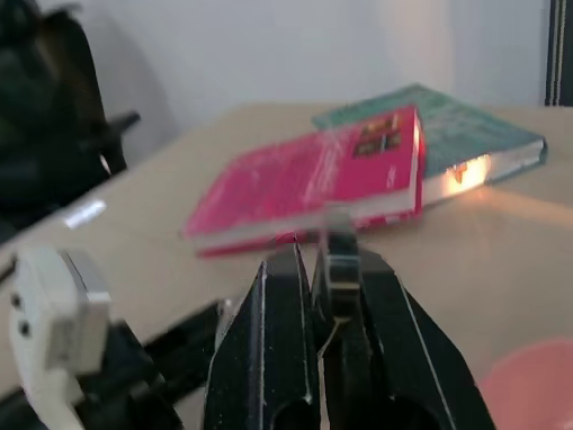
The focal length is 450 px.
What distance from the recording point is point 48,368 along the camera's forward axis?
0.171 m

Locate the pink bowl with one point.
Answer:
(567, 395)

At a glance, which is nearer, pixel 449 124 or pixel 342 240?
pixel 342 240

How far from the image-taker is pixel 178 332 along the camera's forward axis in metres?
0.233

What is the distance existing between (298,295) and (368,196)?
0.983ft

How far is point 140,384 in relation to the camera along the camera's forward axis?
193mm

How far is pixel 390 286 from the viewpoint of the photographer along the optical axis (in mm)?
77

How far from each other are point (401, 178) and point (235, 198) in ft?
0.586

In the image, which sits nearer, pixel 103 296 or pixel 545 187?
pixel 103 296

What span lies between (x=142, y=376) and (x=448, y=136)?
1.291 feet

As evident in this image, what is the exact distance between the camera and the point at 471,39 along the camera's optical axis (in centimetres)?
74.3

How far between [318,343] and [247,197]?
1.277 feet

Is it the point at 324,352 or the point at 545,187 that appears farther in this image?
the point at 545,187

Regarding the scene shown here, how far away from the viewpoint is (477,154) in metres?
0.421

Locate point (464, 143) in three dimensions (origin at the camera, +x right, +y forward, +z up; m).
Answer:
(0.179, 0.449, 0.072)

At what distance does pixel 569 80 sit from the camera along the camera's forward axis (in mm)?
650

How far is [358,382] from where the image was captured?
62mm

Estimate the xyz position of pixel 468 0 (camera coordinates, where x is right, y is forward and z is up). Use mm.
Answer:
(293, 720, 345)
